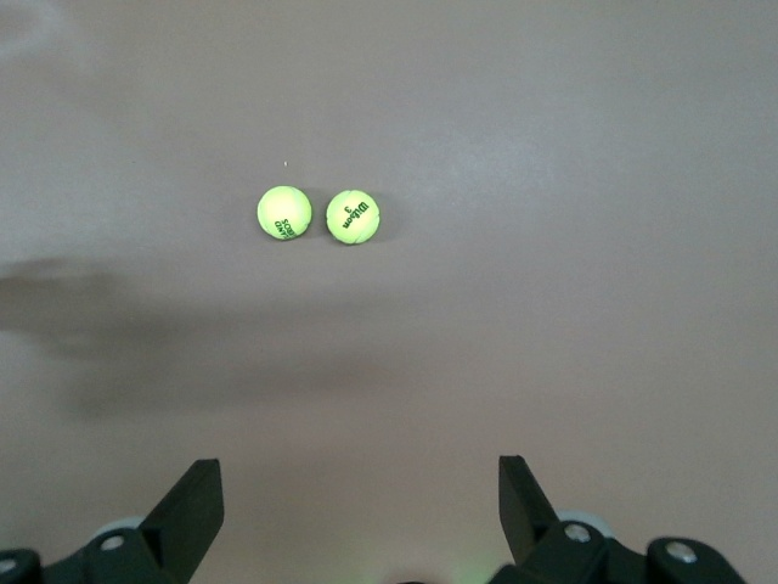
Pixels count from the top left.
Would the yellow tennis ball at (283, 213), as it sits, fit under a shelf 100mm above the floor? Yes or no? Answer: Yes
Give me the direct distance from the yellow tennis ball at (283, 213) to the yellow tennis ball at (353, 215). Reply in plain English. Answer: I get 86mm.
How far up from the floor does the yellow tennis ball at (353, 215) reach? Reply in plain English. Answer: It's 60mm tall.
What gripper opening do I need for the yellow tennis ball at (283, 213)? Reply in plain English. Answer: 70mm or so.
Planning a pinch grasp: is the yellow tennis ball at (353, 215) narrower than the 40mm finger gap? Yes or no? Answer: No
